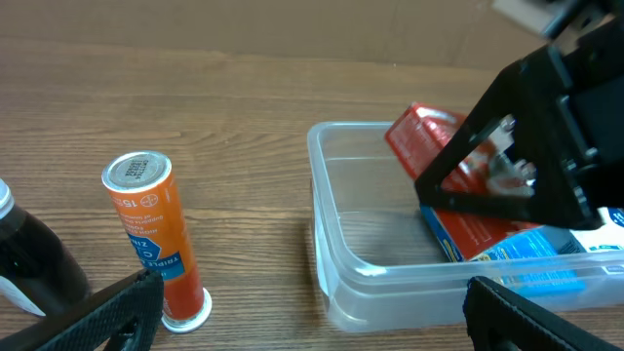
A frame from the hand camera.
### How far is the dark bottle at [44, 284] from the end of the gripper fingers?
174 mm from the fingertips.

